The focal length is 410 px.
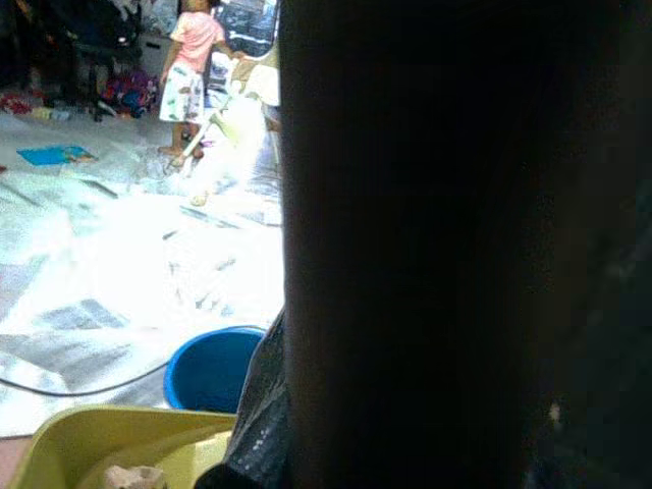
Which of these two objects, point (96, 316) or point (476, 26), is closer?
point (476, 26)

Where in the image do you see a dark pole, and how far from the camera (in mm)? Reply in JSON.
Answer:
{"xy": [409, 246], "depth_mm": 58}

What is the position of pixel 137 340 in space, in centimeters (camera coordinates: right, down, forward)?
(-49.9, 26.9, 109.2)

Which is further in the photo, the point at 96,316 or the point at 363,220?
the point at 96,316

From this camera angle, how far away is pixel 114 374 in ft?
3.24

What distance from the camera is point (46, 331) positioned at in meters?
1.05

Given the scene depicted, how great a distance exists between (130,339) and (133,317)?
91 mm

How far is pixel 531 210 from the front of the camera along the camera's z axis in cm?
5.7

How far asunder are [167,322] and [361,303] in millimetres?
1222

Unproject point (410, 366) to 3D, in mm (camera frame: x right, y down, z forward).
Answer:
(13, 19, 62)

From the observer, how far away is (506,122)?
0.183 ft

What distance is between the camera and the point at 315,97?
58 millimetres

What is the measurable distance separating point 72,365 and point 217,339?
1.366ft

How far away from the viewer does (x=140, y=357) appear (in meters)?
1.05

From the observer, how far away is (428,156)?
57 millimetres

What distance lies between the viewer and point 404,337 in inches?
2.39

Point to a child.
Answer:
(187, 60)
